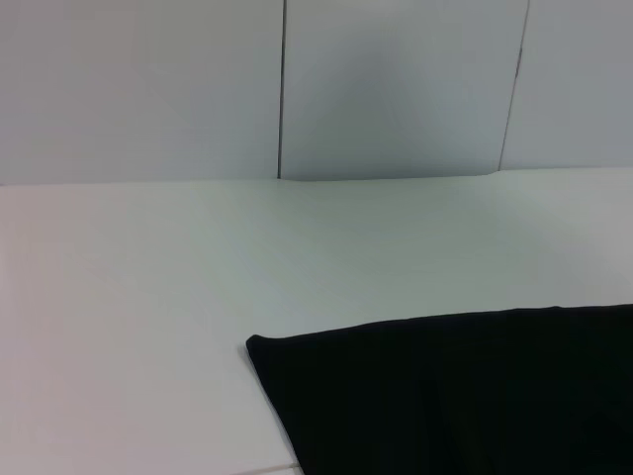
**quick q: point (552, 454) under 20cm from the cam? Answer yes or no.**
No.

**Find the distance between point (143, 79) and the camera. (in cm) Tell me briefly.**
The range from the camera to point (143, 79) is 82.2cm.

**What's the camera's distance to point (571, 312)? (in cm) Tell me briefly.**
Point (571, 312) is at a depth of 56.9cm.

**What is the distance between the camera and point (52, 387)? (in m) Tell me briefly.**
Relative to the camera, point (52, 387) sits at a depth of 0.427m.

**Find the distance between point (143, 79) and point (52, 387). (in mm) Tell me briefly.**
Going straight from point (143, 79) to point (52, 387) covers 512mm.

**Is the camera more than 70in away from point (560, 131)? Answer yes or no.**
No.

